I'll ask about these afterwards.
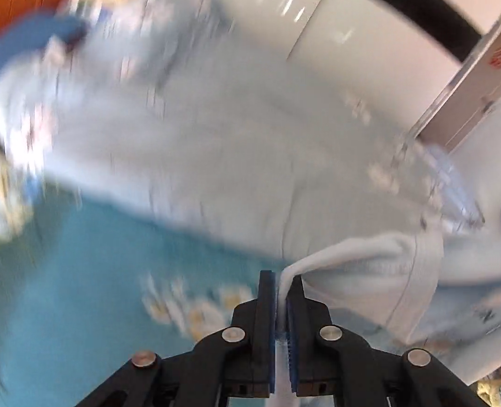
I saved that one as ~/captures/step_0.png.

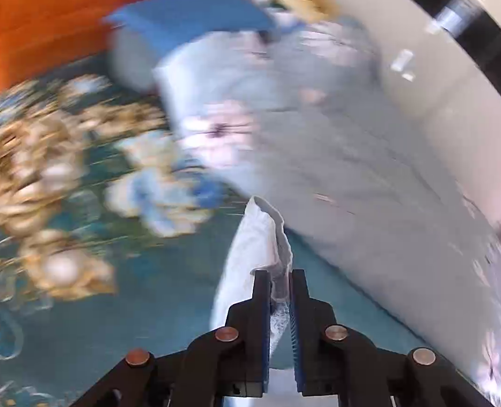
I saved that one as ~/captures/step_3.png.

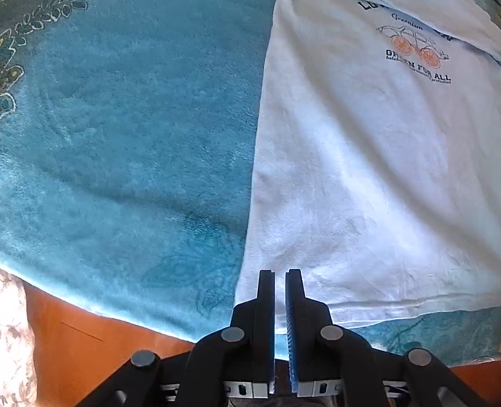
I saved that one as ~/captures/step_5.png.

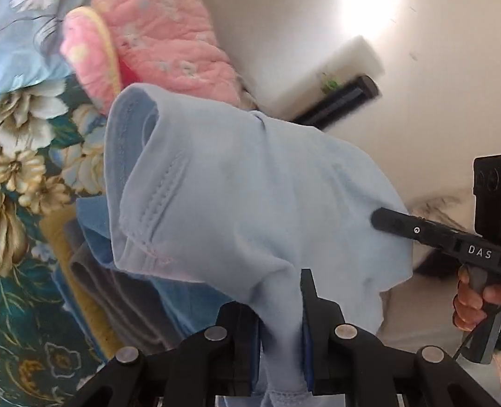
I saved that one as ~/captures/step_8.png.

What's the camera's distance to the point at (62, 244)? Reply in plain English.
I'd estimate 9.9 in.
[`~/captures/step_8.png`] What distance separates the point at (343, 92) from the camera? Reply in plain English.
Close to 50.1 in.
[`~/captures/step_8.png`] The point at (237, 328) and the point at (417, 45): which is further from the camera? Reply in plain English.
The point at (417, 45) is more distant.
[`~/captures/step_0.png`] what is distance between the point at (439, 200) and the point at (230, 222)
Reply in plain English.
About 41.2 in apart.
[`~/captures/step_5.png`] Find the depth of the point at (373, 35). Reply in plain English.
About 9.2 in.
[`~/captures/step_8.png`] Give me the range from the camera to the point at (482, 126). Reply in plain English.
Estimated at 43.3 in.
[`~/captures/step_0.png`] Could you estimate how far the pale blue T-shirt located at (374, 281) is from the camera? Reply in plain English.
Somewhere near 5.4 in.
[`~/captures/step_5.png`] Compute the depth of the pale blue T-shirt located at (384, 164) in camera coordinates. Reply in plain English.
Looks like 8.4 in.
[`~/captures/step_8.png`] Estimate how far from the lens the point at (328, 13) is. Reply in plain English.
The point at (328, 13) sits about 52.0 in away.
